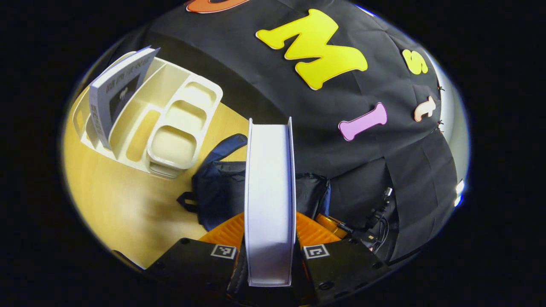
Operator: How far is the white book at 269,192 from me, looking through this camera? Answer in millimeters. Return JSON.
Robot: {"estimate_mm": 104}
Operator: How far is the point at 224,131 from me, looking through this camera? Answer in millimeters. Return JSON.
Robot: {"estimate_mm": 488}
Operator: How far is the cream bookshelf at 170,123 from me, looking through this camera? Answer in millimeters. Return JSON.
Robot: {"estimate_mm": 183}
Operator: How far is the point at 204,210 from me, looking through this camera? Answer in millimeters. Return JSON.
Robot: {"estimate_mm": 303}
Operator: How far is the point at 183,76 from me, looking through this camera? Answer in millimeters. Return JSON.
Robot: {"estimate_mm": 200}
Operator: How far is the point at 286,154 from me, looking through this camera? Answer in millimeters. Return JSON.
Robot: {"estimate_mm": 117}
